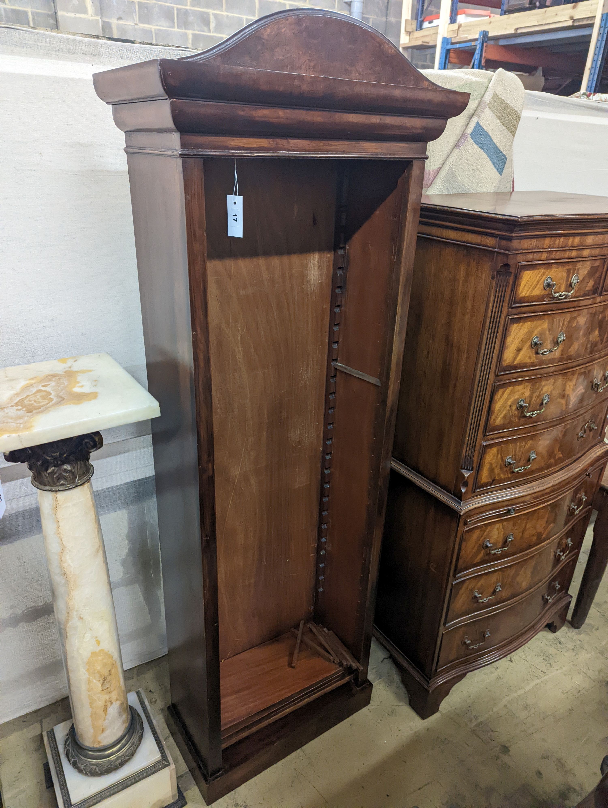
width of the tall narrow wooden bookcase?
Options: 1.3 metres | 0.7 metres
0.7 metres
How long is the tall narrow wooden bookcase, measured along its longest visible side?
Options: 3.2 metres | 2.1 metres | 4.8 metres | 1.4 metres
2.1 metres
The tall narrow wooden bookcase is how far from the camera?
Options: 0.6 metres | 1.1 metres | 2.1 metres | 3.9 metres
2.1 metres
How far does the camera sit from the serpentine drawer front located at (524,527)?
Options: 2.3 metres | 0.2 metres | 0.5 metres | 1.0 metres
2.3 metres
